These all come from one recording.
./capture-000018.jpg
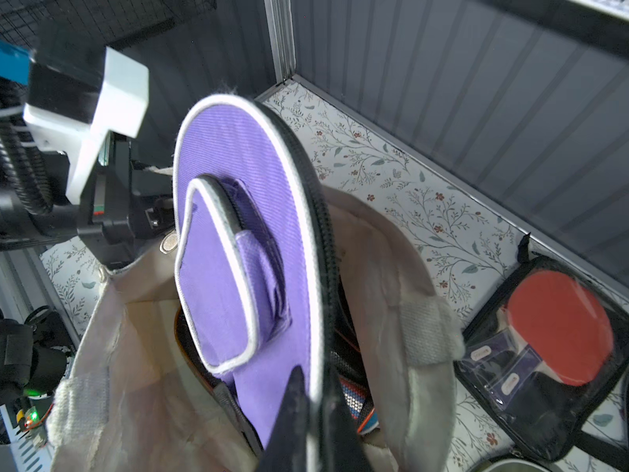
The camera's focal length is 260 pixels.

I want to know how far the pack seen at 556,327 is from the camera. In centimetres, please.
~40.8 centimetres
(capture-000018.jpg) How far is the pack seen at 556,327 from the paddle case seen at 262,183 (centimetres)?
~52.5 centimetres
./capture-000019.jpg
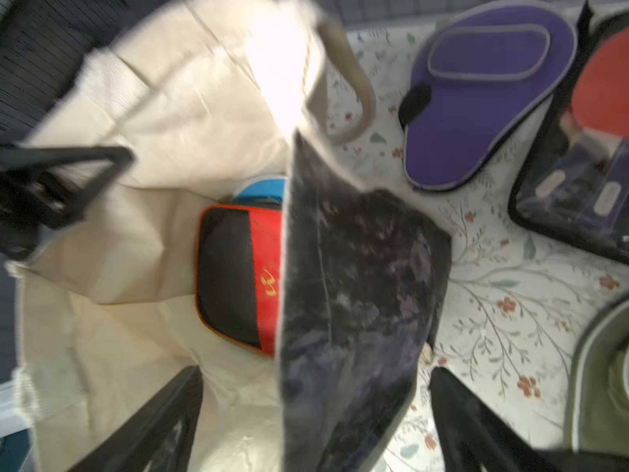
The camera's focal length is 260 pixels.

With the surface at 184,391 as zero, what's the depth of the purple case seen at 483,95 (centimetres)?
~27.1 centimetres
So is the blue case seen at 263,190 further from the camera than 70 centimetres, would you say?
no
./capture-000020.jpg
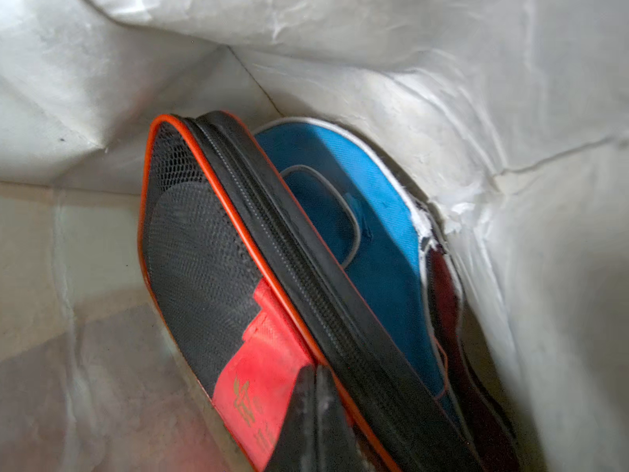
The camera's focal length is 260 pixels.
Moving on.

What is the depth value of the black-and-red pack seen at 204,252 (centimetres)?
~13.1 centimetres
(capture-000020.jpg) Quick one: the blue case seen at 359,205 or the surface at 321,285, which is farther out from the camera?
the blue case seen at 359,205
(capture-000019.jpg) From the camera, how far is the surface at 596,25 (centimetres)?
~31.6 centimetres
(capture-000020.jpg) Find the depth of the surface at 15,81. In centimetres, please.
~8.8 centimetres
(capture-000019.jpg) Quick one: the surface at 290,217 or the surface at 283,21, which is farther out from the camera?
the surface at 283,21
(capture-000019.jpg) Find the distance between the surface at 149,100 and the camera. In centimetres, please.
~20.4 centimetres
